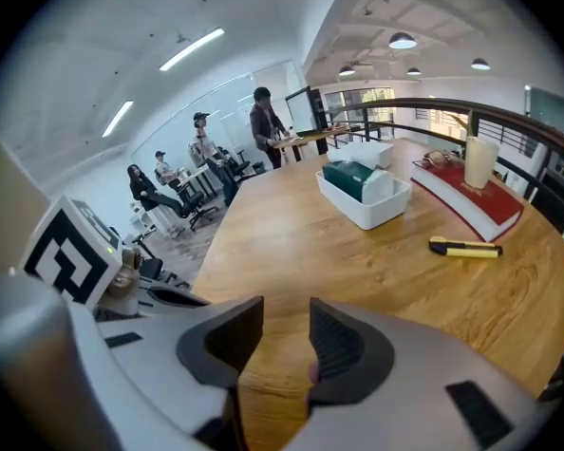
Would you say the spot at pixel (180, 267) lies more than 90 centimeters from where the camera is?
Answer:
yes
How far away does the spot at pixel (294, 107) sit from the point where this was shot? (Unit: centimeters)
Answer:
128.2 centimeters
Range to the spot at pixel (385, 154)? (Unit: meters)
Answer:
0.372 meters
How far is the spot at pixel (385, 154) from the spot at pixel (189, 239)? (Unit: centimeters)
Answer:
267.9 centimeters
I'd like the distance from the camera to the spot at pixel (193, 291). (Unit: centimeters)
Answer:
28.7 centimeters
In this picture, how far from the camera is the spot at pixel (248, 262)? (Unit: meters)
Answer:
0.301 meters
